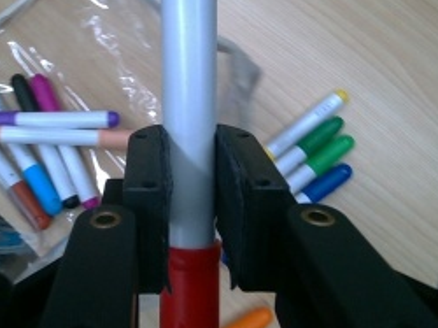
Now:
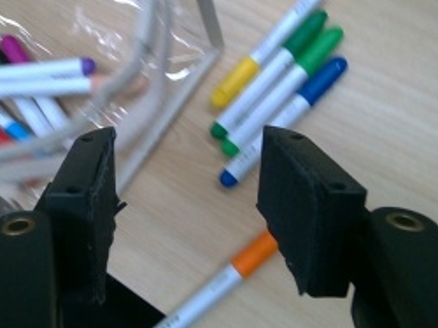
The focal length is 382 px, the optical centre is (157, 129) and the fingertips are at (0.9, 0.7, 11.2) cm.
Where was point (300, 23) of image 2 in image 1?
[318, 125]
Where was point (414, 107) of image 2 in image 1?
[401, 223]
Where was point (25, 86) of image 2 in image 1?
[50, 135]
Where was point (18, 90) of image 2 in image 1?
[43, 137]
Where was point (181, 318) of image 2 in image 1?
out of view
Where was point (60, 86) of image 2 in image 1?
[84, 138]
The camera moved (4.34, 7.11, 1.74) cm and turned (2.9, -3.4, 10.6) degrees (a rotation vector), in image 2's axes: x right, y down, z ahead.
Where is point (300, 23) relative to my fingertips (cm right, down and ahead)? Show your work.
Same point in image 1: (318, 125)
Lens distortion: small
Without the rotation = (318, 125) rotated by (-2.9, 3.4, -10.6) degrees = (343, 112)
Shift in y = 112 - 23 = 89 px
Pixels from centre = 112 - 129 = -17 px
Depth = (focal length * move down - pixels from centre * move ahead) / shift = (382 * 7.11 - (-17) * 1.74) / 89 = (2716.02 - (-29.58)) / 89 = 2745.6 / 89 = 30.8 cm
Right of the camera = (x - centre x) * depth / focal length = (300 - 157) * 30.8 / 382 = 11.5 cm
Down from the camera = (y - centre y) * depth / focal length = (23 - 129) * 30.8 / 382 = -8.5 cm
Offset = (right, down, depth) - fingertips = (11.5, -8.5, 30.8) - (0.9, 0.7, 11.2) = (10.6, -9.2, 19.6) cm
Between the fingers? no
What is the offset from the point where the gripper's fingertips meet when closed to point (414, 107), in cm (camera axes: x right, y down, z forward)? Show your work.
Same point in image 1: (401, 223)
Lens distortion: small
Without the rotation = (401, 223) rotated by (-2.9, 3.4, -10.6) degrees = (453, 197)
Shift in y = 197 - 107 = 90 px
Pixels from centre = 197 - 129 = 68 px
Depth = (focal length * move down - pixels from centre * move ahead) / shift = (382 * 7.11 - 68 * 1.74) / 90 = (2716.02 - 118.32) / 90 = 2597.7 / 90 = 28.9 cm
Right of the camera ≈ 19.7 cm
Down from the camera ≈ -1.7 cm
Offset = (right, down, depth) - fingertips = (19.7, -1.7, 28.9) - (0.9, 0.7, 11.2) = (18.8, -2.4, 17.7) cm
Between the fingers? no
